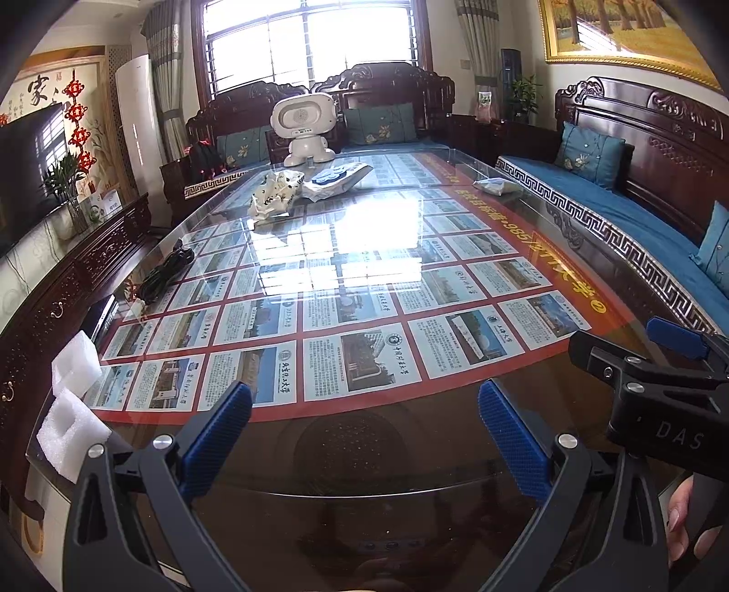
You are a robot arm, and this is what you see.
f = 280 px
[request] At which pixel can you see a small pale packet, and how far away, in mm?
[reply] x=495, y=186, 549 mm
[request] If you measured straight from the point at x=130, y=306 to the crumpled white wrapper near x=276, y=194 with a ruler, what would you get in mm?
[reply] 355 mm.
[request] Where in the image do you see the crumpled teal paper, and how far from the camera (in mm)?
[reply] Not visible.
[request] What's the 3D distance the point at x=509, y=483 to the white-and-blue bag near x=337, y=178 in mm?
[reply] 627 mm.
